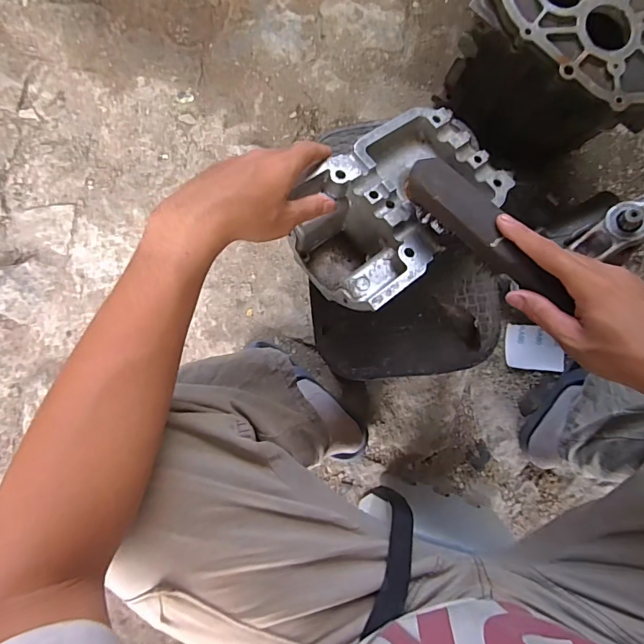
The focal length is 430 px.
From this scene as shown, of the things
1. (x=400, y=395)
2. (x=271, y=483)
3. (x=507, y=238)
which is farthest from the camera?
(x=400, y=395)

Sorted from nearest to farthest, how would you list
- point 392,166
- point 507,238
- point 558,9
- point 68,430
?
point 68,430 < point 507,238 < point 392,166 < point 558,9

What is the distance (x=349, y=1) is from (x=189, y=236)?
0.711m

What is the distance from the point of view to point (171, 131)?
0.771 m

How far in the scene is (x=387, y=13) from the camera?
0.724 metres

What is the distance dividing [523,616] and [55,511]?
341 millimetres

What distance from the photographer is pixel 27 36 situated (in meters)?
0.780

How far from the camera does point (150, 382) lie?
26.7 cm

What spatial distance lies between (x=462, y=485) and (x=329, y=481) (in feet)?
0.709

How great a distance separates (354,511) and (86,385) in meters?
0.276

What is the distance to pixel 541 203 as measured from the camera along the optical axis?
732 millimetres

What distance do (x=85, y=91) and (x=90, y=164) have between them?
0.138 m

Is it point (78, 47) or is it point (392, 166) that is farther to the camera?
point (78, 47)

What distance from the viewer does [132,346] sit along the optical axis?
0.859 feet

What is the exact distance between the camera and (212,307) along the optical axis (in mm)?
768

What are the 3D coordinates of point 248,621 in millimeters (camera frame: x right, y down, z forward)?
(-52, 215, 332)

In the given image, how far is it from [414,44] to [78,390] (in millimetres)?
783

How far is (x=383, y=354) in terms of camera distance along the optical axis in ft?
1.459

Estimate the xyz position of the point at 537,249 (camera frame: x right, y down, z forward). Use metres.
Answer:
(0.163, -0.056, 0.311)

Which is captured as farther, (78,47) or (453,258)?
(78,47)

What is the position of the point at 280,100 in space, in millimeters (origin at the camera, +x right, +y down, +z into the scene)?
(-74, -407, 754)

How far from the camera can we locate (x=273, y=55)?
744 mm

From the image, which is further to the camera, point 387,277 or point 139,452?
point 387,277
